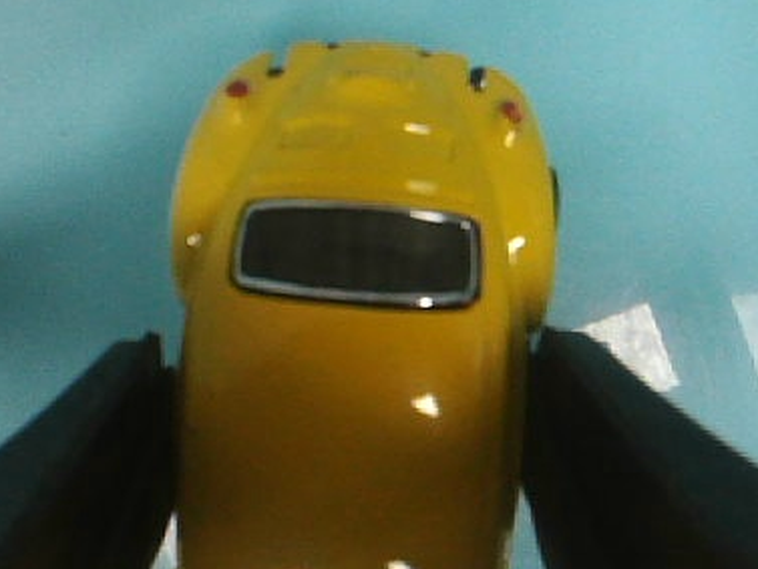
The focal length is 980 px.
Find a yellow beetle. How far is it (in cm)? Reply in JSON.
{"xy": [366, 206], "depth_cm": 10.9}
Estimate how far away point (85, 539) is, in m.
0.09
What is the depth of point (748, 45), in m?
0.18
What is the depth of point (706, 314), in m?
0.18
